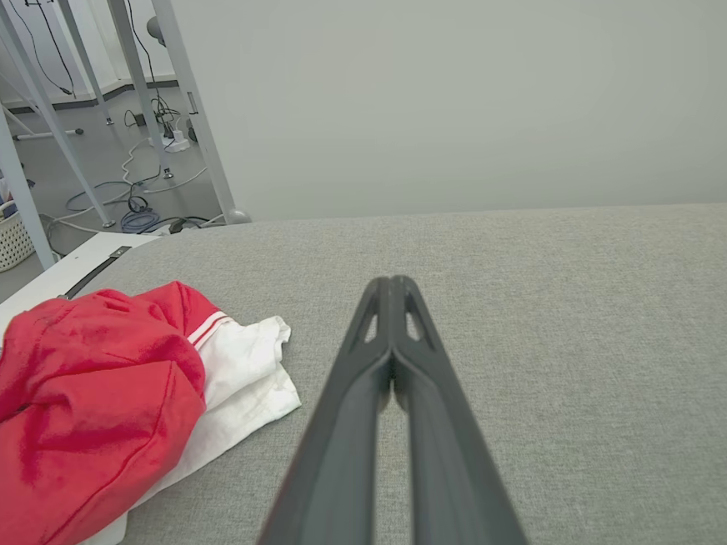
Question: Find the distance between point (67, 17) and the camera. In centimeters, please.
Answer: 180 cm

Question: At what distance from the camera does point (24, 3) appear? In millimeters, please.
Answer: 1788 mm

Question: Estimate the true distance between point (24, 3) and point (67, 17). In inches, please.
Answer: 9 in

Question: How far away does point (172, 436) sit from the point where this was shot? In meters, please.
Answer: 0.21 m

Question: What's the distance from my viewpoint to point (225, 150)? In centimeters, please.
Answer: 69 cm

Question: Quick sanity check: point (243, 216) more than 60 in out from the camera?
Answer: no

